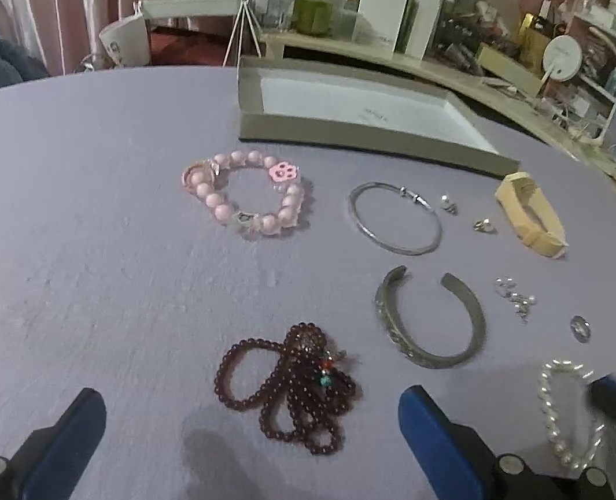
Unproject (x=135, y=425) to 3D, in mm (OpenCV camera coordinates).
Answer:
(-70, 72, 120)

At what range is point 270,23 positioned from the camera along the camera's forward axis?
691 millimetres

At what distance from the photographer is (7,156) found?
0.784 ft

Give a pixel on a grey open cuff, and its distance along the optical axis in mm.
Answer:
(428, 321), 190 mm

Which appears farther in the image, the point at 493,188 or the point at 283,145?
the point at 493,188

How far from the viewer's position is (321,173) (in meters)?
0.272

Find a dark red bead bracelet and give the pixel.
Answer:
(289, 385)

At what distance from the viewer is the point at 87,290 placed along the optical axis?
16.1 cm

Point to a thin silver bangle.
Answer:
(394, 217)

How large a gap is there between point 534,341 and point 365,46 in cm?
78.4

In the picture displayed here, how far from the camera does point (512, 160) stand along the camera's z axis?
326 millimetres

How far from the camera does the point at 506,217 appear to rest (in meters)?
0.291

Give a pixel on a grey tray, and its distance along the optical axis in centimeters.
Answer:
(360,112), 37.7 centimeters

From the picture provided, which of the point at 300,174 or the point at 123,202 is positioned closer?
the point at 123,202

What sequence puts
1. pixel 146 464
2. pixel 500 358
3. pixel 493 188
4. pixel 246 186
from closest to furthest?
pixel 146 464
pixel 500 358
pixel 246 186
pixel 493 188

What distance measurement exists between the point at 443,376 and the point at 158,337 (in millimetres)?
144

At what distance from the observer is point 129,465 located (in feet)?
0.355

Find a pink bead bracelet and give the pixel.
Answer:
(249, 193)

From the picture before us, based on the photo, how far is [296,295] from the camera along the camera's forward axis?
18.5 cm

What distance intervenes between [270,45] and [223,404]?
2.387 feet

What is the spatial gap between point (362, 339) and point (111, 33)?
0.684 m

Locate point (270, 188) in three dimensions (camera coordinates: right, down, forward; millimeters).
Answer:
(-25, -44, 246)

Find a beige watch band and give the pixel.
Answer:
[530,214]
